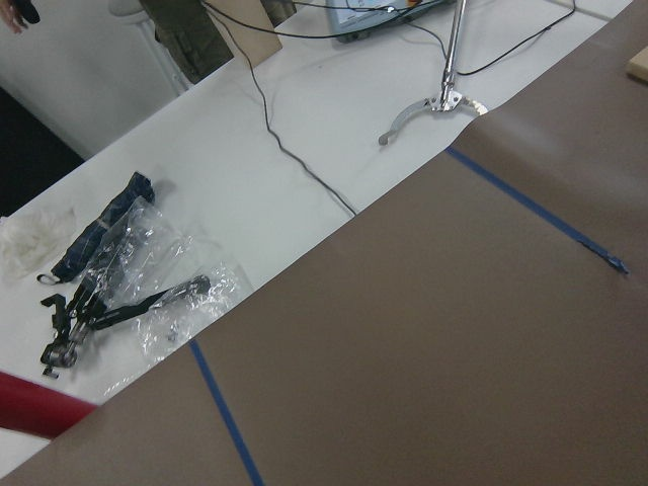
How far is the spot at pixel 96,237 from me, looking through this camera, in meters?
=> 0.830 meters or so.
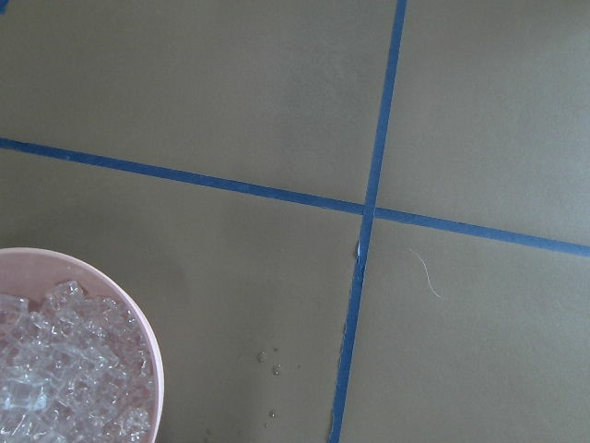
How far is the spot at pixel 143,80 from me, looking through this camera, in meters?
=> 0.421 meters or so.
